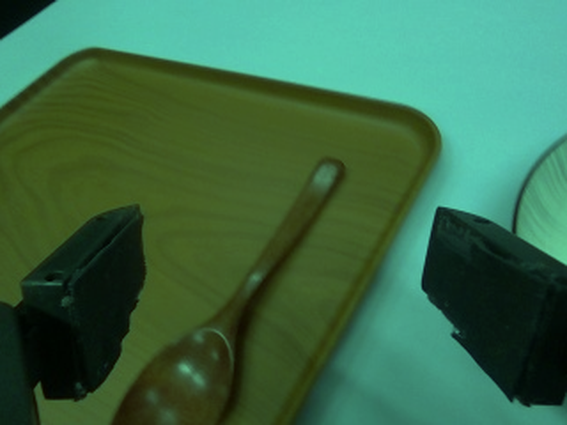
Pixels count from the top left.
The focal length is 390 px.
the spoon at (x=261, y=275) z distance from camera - 199 millimetres
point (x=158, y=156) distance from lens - 274 millimetres
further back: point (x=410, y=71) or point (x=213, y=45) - point (x=213, y=45)
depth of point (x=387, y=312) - 180 millimetres
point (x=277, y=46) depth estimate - 337 millimetres
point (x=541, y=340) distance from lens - 70 millimetres
